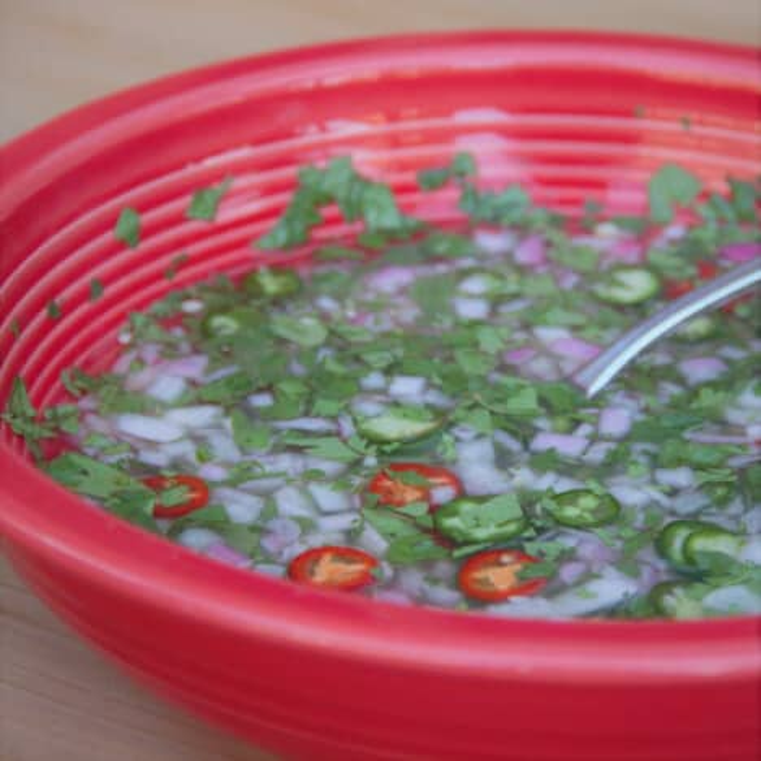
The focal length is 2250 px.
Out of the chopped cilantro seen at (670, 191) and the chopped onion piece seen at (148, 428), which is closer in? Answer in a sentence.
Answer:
Between the chopped onion piece seen at (148, 428) and the chopped cilantro seen at (670, 191), the nearer to the camera turns out to be the chopped onion piece.
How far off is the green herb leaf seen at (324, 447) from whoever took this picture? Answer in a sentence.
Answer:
The green herb leaf seen at (324, 447) appears at a camera distance of 41.9 centimetres.
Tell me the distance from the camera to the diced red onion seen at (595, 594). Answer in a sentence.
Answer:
Measured from the camera, the diced red onion seen at (595, 594) is 37.9 centimetres away.
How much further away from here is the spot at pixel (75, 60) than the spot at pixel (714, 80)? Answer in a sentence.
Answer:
The camera's distance to the spot at pixel (75, 60) is greater than its distance to the spot at pixel (714, 80) by 14.5 centimetres.
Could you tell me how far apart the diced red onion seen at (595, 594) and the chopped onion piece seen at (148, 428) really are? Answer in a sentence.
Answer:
The real-world distance between the diced red onion seen at (595, 594) and the chopped onion piece seen at (148, 428) is approximately 10.0 centimetres.
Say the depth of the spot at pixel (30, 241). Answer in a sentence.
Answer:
In camera coordinates, the spot at pixel (30, 241) has a depth of 44.1 centimetres.
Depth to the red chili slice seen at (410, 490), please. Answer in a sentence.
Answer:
The red chili slice seen at (410, 490) has a depth from the camera of 40.6 centimetres.
